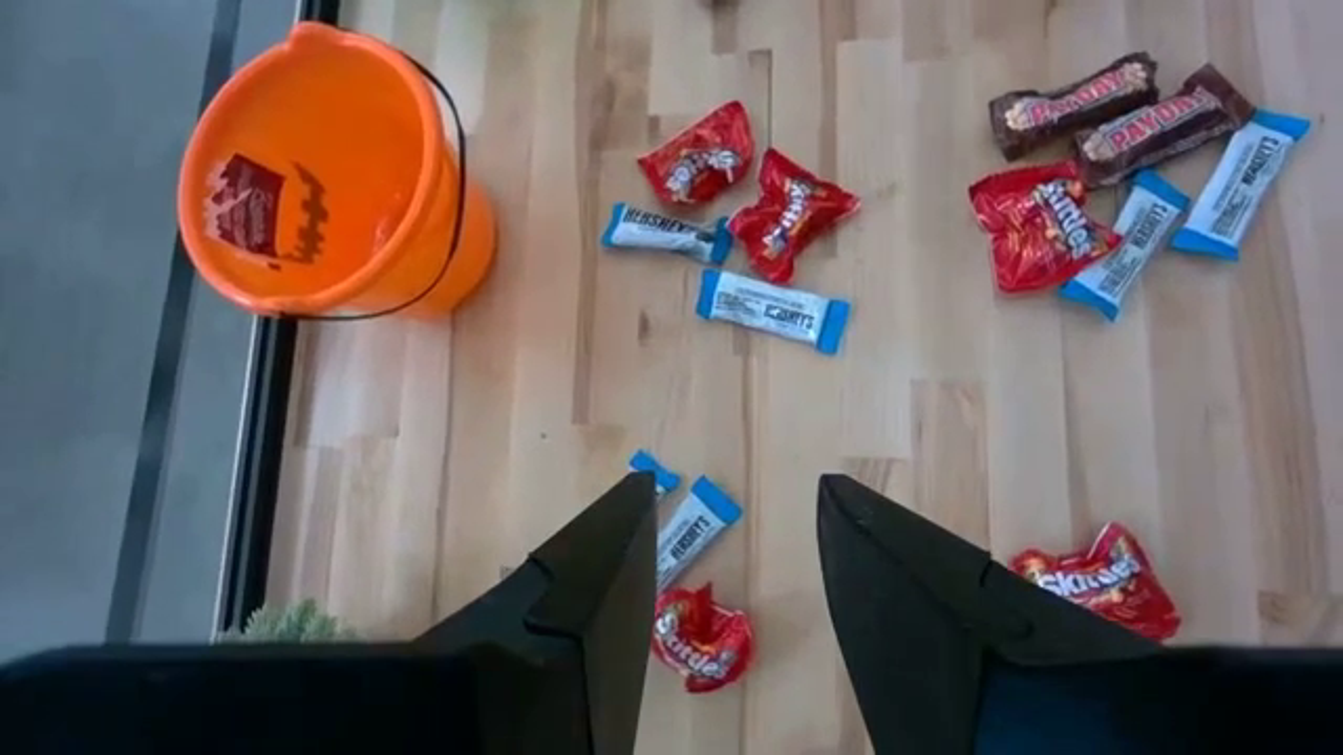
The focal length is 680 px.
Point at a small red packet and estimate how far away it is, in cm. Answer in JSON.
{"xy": [1029, 200], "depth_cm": 39.8}
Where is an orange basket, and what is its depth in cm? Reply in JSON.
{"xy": [328, 196], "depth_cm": 47.1}
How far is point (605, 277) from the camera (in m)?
0.472
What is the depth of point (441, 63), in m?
0.532
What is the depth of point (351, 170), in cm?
47.1
